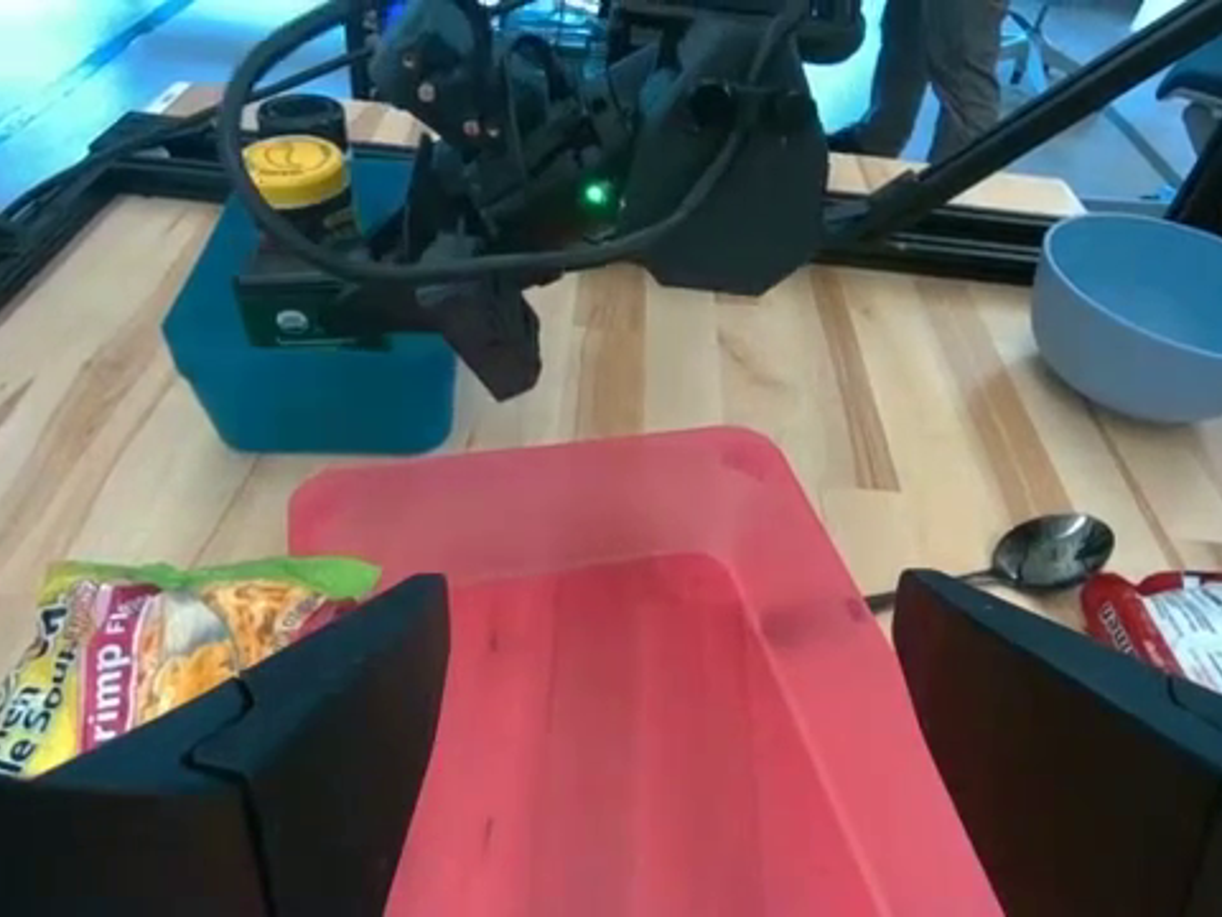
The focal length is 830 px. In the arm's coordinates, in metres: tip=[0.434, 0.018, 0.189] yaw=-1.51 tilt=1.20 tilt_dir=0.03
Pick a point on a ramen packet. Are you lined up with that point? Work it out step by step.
Ramen packet: pixel (151, 632)
Going straight down, the gripper lands: below the image
Error right in the image ≈ -0.138 m
Error up in the image ≈ 0.080 m
Image right, in the arm's axes = (cos(yaw), sin(yaw)) = (cos(-1.51), sin(-1.51)) = (0.061, -0.998)
Image up, in the arm's axes = (-sin(yaw), cos(yaw)) = (0.998, 0.061)
Move = error right × image right + error up × image up = -0.138 × (0.061, -0.998) + 0.080 × (0.998, 0.061) = (0.071, 0.143) m
Target = tip + move = (0.434, 0.018) + (0.071, 0.143) = (0.505, 0.161) m
Distance to move = √(0.071² + 0.143²) = 0.160 m
Lined up (within 0.02 m)? 0.160 ≥ 0.02, so no
